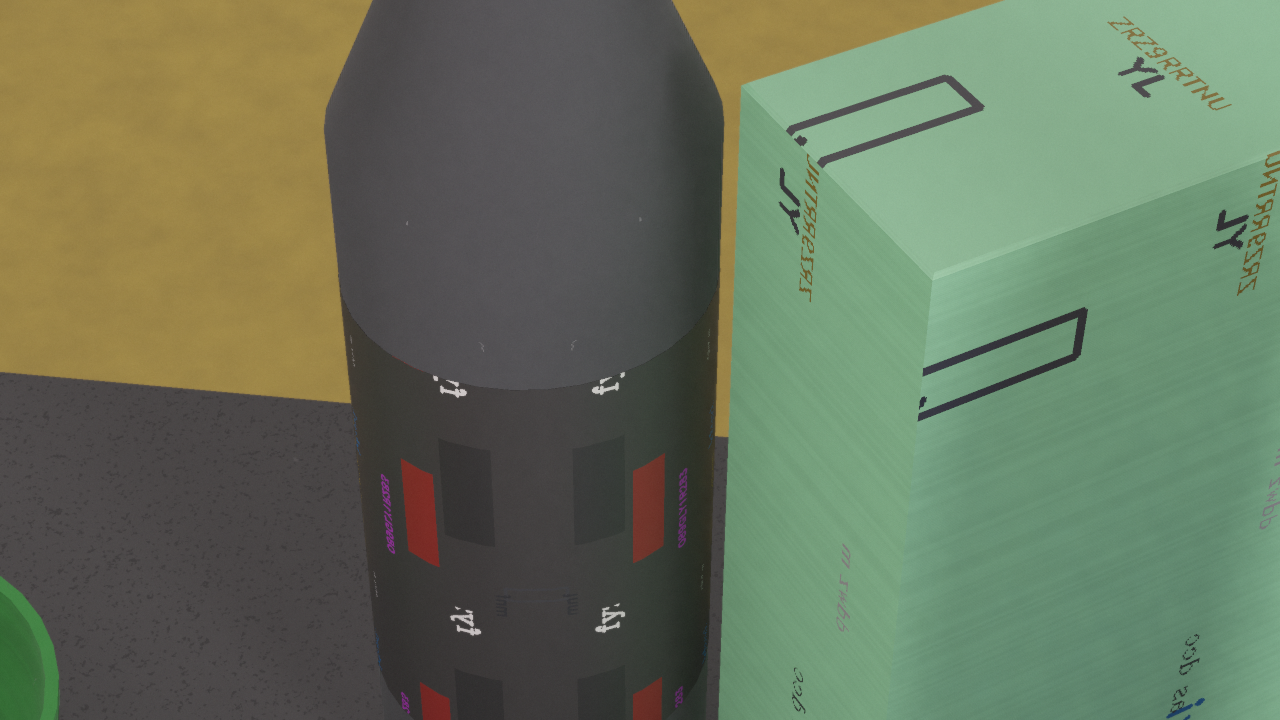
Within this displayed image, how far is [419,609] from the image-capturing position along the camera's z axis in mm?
523

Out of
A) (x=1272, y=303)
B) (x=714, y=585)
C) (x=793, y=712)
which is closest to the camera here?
(x=1272, y=303)

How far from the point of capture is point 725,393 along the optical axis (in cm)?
205.0

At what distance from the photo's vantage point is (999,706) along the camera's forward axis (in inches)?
19.02

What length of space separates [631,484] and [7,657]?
17.8 cm

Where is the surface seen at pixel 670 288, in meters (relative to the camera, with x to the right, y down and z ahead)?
(0.006, -0.013, 0.469)

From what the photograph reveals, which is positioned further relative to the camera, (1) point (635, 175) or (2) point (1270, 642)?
(2) point (1270, 642)

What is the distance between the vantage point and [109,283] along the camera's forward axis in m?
2.15

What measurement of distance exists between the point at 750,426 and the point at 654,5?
8.4 cm

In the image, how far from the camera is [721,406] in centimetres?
203.8

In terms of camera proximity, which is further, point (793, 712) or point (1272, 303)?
point (793, 712)

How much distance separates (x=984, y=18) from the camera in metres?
0.45

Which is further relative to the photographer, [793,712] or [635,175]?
[793,712]

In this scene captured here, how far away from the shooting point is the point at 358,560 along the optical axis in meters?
0.64

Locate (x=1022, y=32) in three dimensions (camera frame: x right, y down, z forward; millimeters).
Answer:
(68, -58, 445)

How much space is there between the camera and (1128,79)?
1.424ft

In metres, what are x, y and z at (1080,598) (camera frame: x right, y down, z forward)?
(0.084, 0.045, 0.474)

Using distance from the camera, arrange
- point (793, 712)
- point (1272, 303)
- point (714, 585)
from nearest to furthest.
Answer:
point (1272, 303) < point (793, 712) < point (714, 585)

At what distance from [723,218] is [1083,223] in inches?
71.63

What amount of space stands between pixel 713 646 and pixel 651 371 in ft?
0.52

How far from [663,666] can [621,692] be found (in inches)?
0.45

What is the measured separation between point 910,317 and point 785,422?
0.207 feet

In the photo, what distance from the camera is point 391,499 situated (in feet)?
1.67
